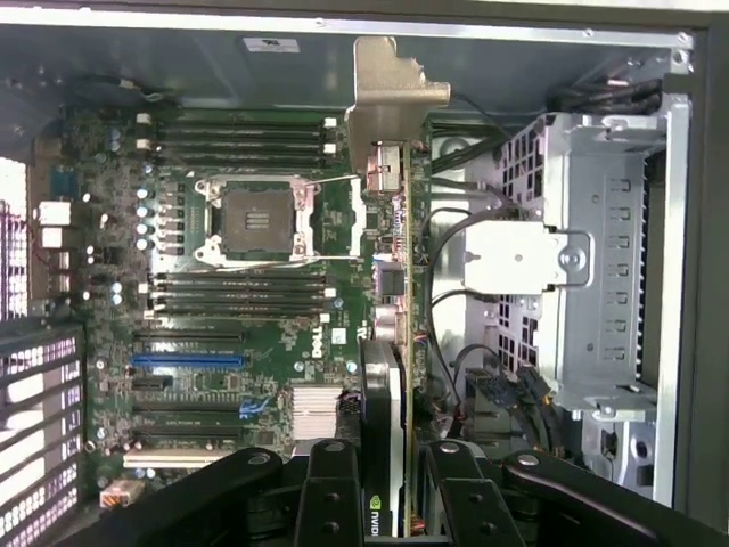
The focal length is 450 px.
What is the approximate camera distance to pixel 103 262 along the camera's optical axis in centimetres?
36.2

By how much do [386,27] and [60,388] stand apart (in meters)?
0.34

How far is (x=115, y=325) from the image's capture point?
371mm

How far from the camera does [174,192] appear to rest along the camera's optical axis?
36.5 centimetres

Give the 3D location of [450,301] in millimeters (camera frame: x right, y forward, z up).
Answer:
(76, 393, -20)

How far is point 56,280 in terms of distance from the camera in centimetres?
35.2

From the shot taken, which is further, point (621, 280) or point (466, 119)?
point (466, 119)

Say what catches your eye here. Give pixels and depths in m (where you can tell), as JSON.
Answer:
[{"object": "silver drive cage", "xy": [592, 262], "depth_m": 0.301}, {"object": "green motherboard", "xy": [228, 285], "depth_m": 0.370}, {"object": "gpu", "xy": [394, 342]}]

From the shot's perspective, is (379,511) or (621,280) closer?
(379,511)

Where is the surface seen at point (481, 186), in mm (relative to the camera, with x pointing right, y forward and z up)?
(103, 390, 80)

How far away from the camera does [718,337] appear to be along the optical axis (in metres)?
0.23

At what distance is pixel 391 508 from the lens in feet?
0.42

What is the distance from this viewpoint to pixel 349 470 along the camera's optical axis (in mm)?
95

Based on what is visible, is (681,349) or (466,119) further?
(466,119)

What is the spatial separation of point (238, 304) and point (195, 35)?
0.661ft

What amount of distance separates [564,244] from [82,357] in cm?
38.3

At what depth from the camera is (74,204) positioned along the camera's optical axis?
0.34 m

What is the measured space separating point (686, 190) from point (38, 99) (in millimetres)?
403
